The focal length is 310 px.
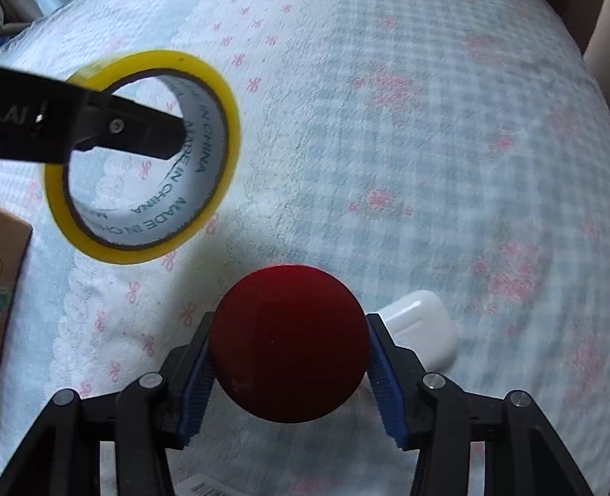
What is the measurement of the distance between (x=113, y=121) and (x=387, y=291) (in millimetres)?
153

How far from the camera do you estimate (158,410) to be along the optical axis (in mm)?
61

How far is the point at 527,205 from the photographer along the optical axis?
0.538 ft

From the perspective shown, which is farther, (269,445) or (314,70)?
(314,70)

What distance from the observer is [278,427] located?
155 mm

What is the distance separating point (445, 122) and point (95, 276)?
0.282m

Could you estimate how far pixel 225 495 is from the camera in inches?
5.25

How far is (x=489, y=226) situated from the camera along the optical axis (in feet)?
0.542

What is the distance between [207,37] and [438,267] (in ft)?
0.971

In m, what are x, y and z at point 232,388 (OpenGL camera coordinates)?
(-0.021, -0.042, -0.084)

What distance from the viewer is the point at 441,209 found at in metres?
0.174

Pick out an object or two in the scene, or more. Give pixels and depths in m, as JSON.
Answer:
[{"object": "white earbud case", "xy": [422, 323], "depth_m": 0.145}, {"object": "round red-lidded tin", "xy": [289, 344], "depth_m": 0.082}]

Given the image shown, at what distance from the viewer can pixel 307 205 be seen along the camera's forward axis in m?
0.188

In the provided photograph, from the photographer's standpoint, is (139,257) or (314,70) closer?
(139,257)

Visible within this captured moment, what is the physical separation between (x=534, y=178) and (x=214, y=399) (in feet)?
0.837

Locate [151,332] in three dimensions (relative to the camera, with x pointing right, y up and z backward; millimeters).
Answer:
(-99, -56, -179)

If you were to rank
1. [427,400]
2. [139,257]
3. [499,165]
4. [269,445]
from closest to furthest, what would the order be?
[427,400], [139,257], [269,445], [499,165]

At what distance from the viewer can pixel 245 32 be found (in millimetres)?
245
